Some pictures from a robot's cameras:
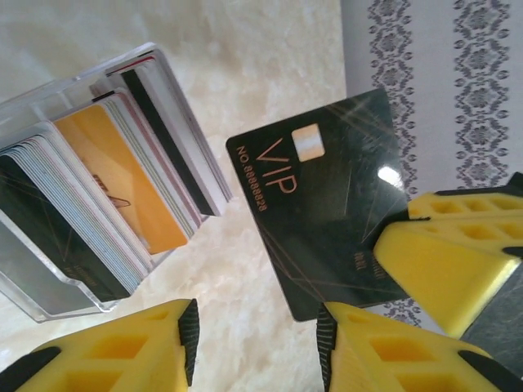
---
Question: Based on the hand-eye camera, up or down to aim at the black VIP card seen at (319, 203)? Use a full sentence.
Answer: In the wrist camera frame, the gripper points at the black VIP card seen at (319, 203) by going up.

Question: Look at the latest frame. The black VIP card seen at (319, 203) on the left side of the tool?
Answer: No.

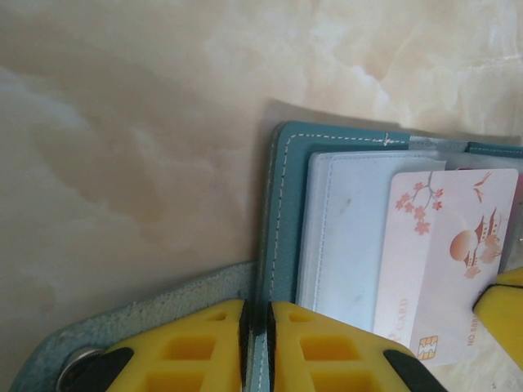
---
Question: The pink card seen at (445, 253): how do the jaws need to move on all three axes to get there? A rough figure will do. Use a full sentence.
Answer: From the current fingertip position, the pink card seen at (445, 253) is reached by moving 7 centimetres to the right, 0 centimetres up and 3 centimetres forward.

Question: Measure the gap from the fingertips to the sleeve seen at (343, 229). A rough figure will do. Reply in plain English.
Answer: Straight-line range from the fingertips to the sleeve seen at (343, 229): 4 centimetres.

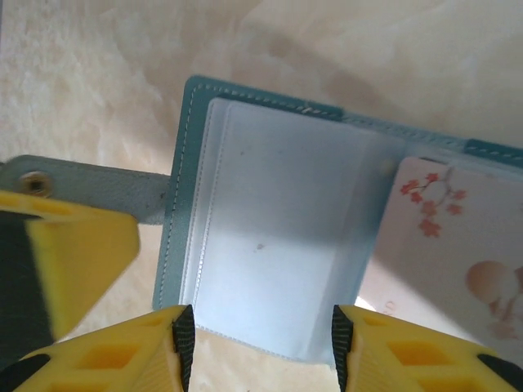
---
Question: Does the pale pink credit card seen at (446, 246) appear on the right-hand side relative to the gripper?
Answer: Yes.

